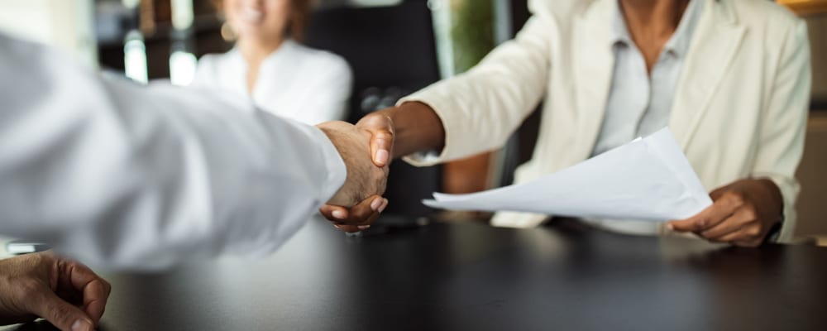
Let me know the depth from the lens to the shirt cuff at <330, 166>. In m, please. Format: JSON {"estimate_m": 1.23}
